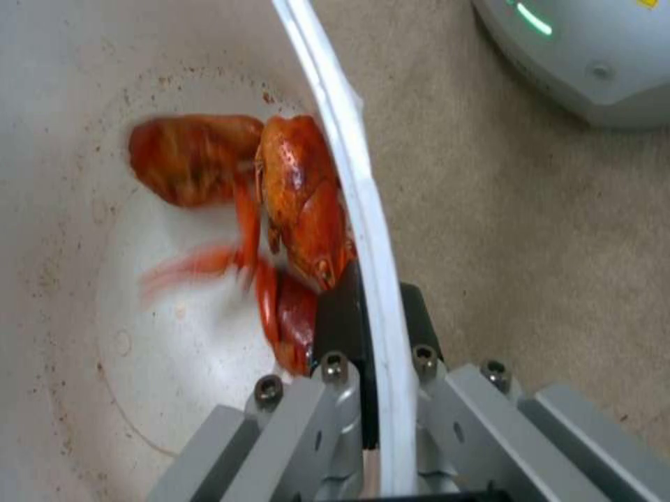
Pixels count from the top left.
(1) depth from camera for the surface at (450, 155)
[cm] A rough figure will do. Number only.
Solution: 68
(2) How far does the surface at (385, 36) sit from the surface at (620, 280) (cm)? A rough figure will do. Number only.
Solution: 56
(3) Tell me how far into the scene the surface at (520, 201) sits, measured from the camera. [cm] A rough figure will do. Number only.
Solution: 63
